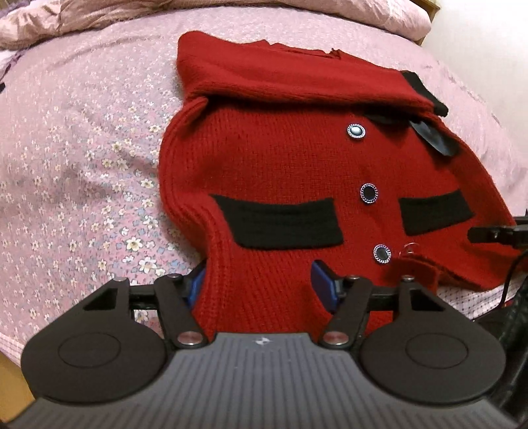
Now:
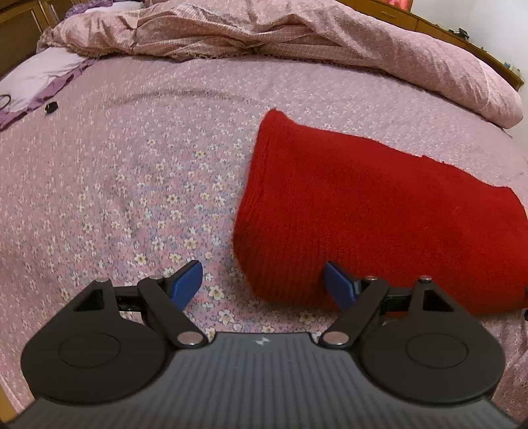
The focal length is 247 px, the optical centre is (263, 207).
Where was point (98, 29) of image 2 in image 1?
[26, 21]
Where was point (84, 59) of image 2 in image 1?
[16, 52]
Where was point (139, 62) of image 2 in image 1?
[66, 38]
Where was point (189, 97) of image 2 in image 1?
[116, 45]
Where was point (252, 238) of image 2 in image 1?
moved
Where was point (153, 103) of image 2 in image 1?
[88, 56]
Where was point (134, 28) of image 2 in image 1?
[58, 13]
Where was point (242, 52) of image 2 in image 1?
[154, 10]
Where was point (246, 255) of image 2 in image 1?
moved
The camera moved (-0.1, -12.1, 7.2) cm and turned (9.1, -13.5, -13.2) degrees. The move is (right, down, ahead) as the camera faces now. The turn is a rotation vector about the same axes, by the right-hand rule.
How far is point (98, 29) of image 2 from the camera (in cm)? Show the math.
Match in image 1: (26, 21)
Lens distortion: too large to triangulate
Depth by eye ≈ 47.0 cm
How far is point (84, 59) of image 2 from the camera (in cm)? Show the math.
Match in image 1: (16, 52)
Lens distortion: too large to triangulate
Depth by eye ≈ 51.0 cm
